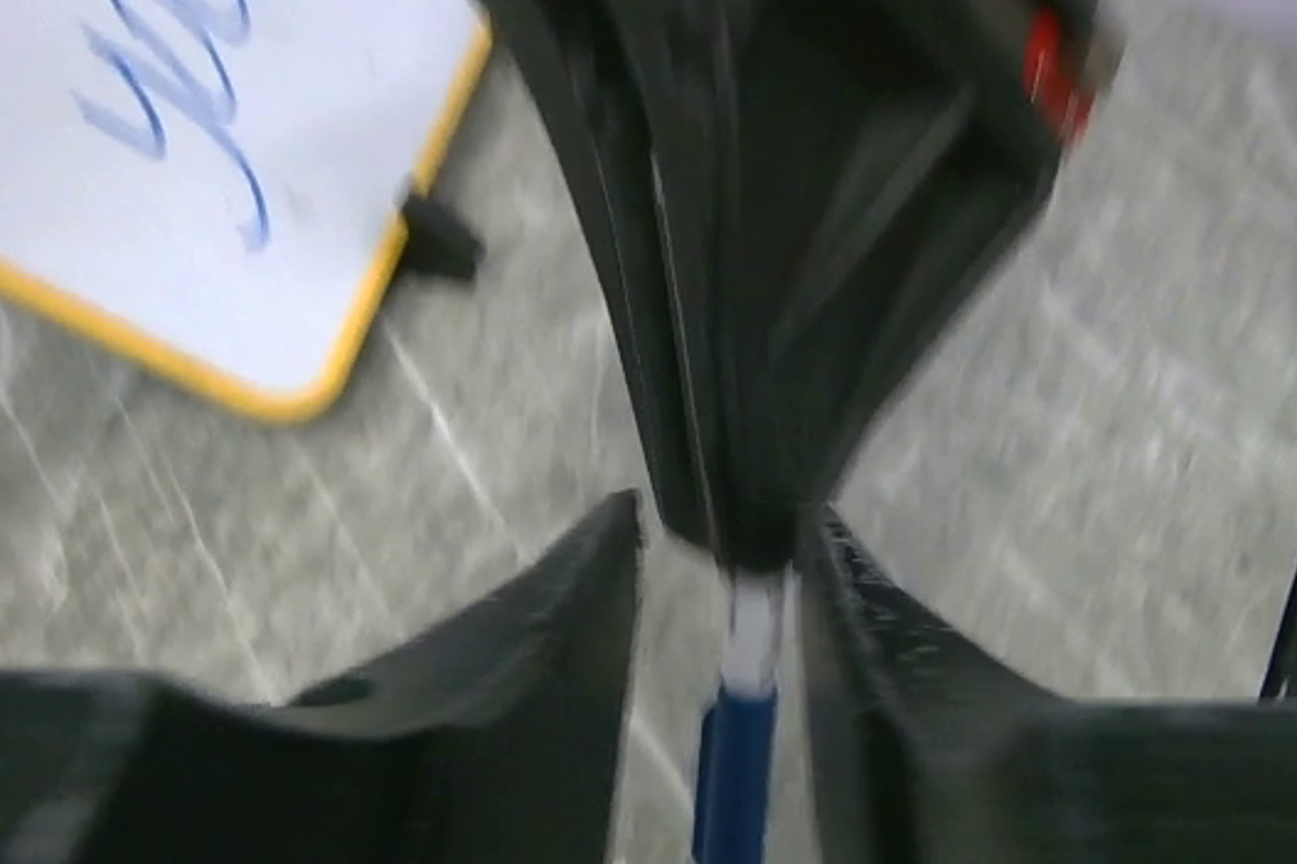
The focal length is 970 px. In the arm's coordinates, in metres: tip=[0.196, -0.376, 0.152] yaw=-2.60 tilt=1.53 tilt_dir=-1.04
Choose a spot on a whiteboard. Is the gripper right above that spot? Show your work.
Whiteboard: at (230, 43)
Going straight down, the gripper lands at: (721, 521)
Gap right in the image ≈ -0.152 m
Gap up in the image ≈ 0.188 m
Image right, in the arm's axes = (cos(yaw), sin(yaw)) = (cos(-2.60), sin(-2.60)) = (-0.857, -0.516)
Image up, in the arm's axes = (-sin(yaw), cos(yaw)) = (0.516, -0.857)
Move = gap right × image right + gap up × image up = -0.152 × (-0.857, -0.516) + 0.188 × (0.516, -0.857) = (0.227, -0.083) m
New position = tip + move = (0.196, -0.376) + (0.227, -0.083) = (0.423, -0.459) m
Distance to move = √(0.227² + (-0.083)²) = 0.242 m
Lined up (within 0.02 m)? 0.242 ≥ 0.02, so no
